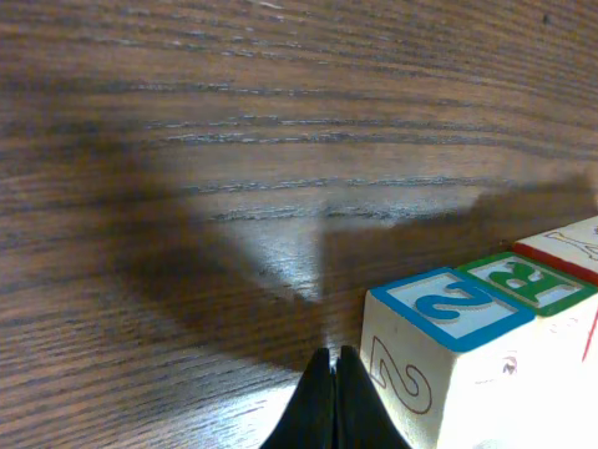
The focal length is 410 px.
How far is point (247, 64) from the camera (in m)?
0.068
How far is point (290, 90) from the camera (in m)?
0.074
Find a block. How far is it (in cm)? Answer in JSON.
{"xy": [446, 329], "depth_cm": 8.6}
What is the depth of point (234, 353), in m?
0.085
